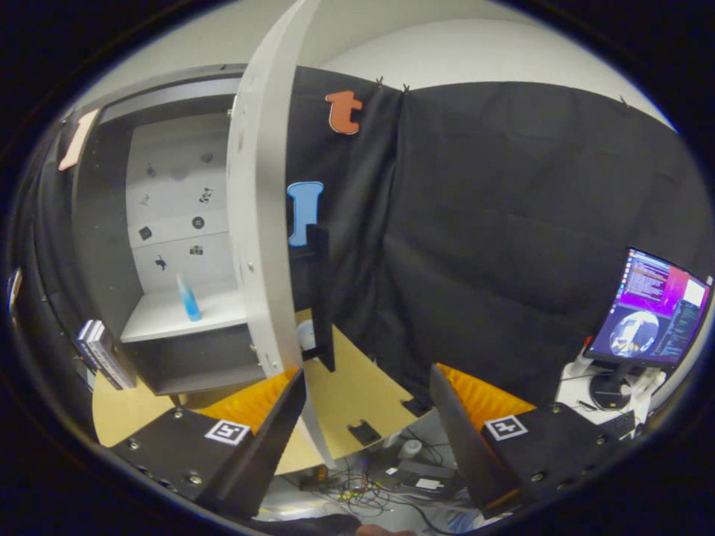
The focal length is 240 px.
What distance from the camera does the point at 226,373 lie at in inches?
20.00

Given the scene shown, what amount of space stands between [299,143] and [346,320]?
1076 millimetres

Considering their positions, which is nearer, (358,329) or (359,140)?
(359,140)

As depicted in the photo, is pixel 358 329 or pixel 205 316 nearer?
pixel 205 316

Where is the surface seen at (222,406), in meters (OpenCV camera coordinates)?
(-0.067, 0.075, 0.086)

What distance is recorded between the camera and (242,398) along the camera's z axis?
0.314ft

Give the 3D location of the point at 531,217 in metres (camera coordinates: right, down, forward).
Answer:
(0.590, -0.209, 0.667)

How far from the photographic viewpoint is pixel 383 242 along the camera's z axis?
129.5 cm

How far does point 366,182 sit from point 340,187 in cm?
13.2

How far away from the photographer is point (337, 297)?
127.4 cm

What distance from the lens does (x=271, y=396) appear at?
103 millimetres

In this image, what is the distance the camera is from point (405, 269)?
117.1 cm

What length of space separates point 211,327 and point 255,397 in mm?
445

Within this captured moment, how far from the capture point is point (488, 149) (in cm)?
74.3

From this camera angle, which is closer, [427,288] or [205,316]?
[205,316]

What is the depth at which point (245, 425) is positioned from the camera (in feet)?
0.23

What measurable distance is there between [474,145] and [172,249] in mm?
1157
